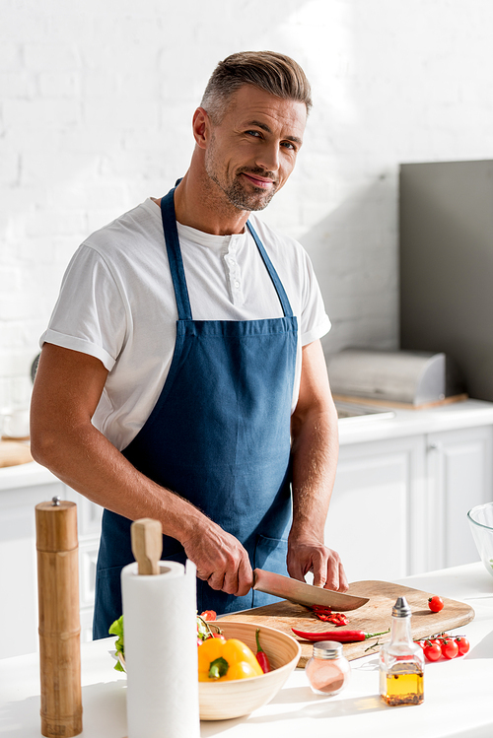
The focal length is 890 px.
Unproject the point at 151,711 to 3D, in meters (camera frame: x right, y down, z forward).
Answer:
(-0.11, 0.38, 0.98)

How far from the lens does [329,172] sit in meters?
3.52

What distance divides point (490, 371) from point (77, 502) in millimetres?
1662

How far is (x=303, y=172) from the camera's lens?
344 centimetres

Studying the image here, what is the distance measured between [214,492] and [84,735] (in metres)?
0.66

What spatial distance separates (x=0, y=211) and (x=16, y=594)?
120cm

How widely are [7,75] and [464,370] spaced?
77.3 inches

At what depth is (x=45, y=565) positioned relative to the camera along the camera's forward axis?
102 centimetres

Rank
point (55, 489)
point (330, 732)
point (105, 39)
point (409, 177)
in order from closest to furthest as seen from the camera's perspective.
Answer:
1. point (330, 732)
2. point (55, 489)
3. point (105, 39)
4. point (409, 177)

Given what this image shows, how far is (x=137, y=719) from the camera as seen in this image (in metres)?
0.99

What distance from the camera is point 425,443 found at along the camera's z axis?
3100mm

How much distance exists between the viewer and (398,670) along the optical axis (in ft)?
3.77

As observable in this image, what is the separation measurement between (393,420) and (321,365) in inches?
43.7

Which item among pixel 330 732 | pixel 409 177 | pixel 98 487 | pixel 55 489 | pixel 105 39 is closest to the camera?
pixel 330 732

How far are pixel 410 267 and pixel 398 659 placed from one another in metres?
2.70

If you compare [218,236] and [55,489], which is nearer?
[218,236]

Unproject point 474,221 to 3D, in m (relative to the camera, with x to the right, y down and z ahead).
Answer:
(0.86, -0.55, 3.34)

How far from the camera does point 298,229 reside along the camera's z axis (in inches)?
136

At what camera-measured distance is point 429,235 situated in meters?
3.57

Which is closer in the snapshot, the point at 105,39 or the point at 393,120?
the point at 105,39

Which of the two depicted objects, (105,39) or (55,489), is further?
(105,39)

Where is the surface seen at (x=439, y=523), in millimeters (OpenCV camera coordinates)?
(689, 554, 3182)

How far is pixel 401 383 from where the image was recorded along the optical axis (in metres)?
3.27
